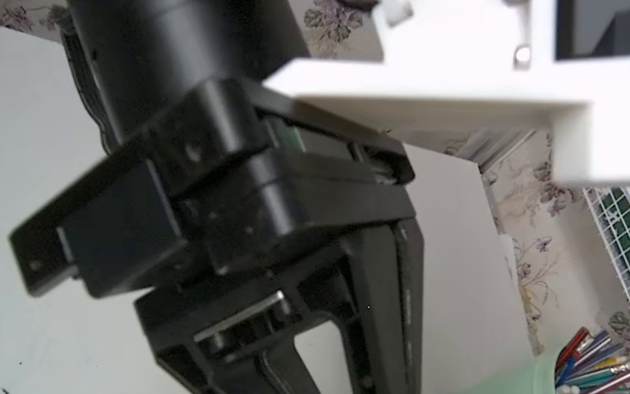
Input: Answer this for the image: point (x=128, y=185) closer to the camera than point (x=419, y=276)?
Output: Yes.
Input: Answer this for the image: point (x=319, y=227) closer to the camera than point (x=202, y=314)?
Output: Yes.
Input: Answer this for the image: point (x=185, y=299) closer to the camera than point (x=310, y=193)?
Output: No.
